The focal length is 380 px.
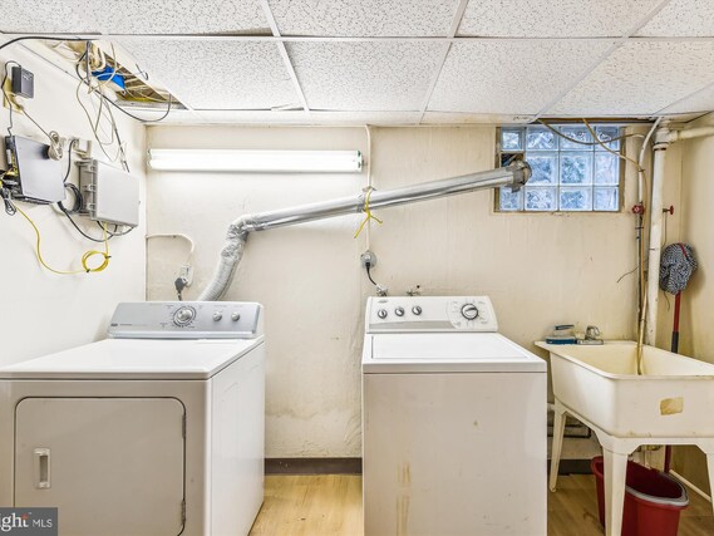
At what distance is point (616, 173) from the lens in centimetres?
229

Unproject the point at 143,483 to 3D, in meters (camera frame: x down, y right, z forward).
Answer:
(0.70, -0.69, 1.29)

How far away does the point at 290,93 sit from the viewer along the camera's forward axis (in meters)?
1.88

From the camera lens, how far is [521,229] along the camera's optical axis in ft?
7.47

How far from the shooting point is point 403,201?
7.04 feet

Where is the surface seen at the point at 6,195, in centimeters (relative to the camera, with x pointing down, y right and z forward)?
(-26, -126, 144)

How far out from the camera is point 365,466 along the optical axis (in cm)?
141

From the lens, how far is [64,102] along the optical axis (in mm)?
1751

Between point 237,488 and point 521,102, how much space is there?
2.23 m

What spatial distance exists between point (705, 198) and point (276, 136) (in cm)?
245

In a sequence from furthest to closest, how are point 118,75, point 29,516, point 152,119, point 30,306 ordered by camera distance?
point 152,119 → point 118,75 → point 30,306 → point 29,516

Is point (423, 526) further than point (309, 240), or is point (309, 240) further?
point (309, 240)

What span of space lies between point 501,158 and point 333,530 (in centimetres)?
222

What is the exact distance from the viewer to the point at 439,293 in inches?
90.1

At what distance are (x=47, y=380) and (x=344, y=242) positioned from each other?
4.85 feet

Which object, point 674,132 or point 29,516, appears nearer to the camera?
point 29,516

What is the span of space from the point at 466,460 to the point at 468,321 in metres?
0.79

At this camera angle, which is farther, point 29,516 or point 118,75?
point 118,75

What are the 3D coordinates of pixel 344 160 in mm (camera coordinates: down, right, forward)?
(-620, -69, 2214)

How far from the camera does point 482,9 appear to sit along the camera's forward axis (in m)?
1.24

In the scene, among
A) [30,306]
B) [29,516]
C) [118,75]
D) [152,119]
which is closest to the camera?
[29,516]

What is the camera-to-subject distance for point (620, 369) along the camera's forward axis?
209cm

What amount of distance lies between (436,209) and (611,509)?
5.43 feet
